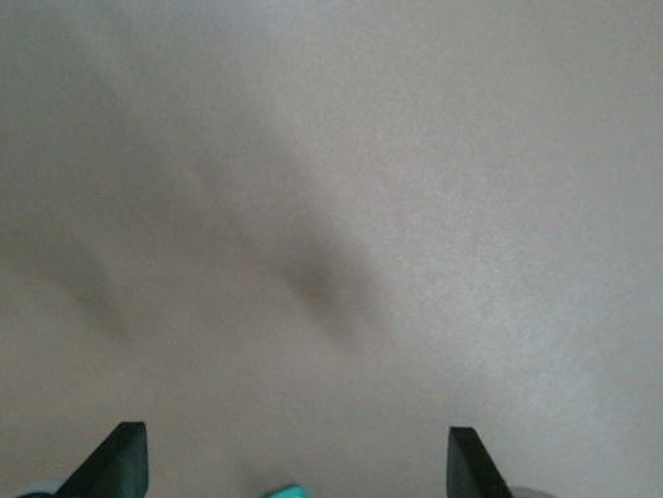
Kindly provide the distance between the surface at (x=34, y=419) and the surface at (x=310, y=62).
1: 310 millimetres 2: 116 millimetres 3: 190 millimetres
3

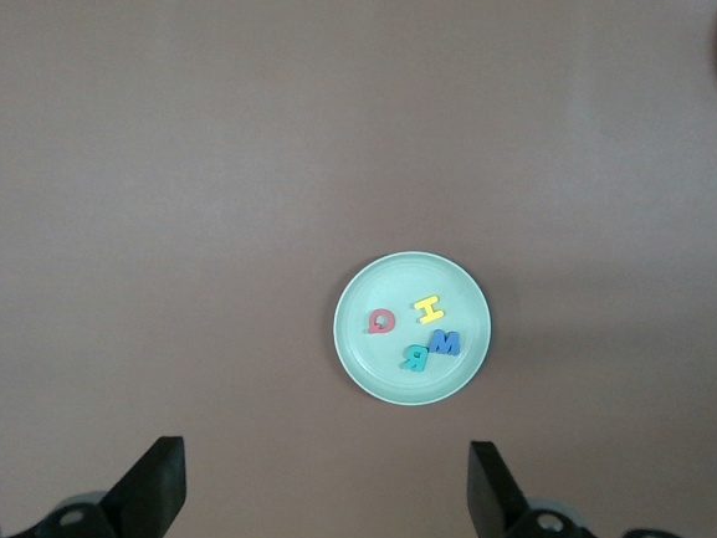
Kindly provide the distance between the surface at (x=542, y=188) and the surface at (x=397, y=446).
1: 186 millimetres 2: 841 millimetres 3: 395 millimetres
3

